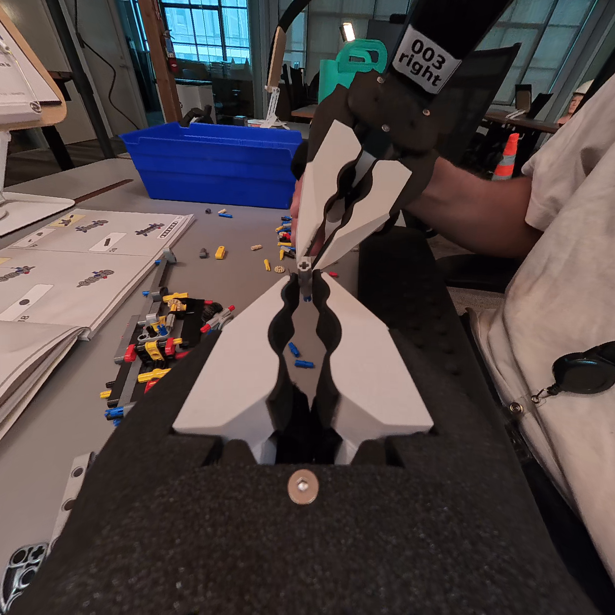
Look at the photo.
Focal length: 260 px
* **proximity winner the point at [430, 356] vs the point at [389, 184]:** point at [389, 184]
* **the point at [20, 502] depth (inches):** 5.6
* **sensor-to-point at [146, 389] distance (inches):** 7.4
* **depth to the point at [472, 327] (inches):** 12.3
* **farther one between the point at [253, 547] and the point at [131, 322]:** point at [131, 322]
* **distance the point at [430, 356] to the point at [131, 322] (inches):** 10.5
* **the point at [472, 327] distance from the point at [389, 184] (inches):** 9.1
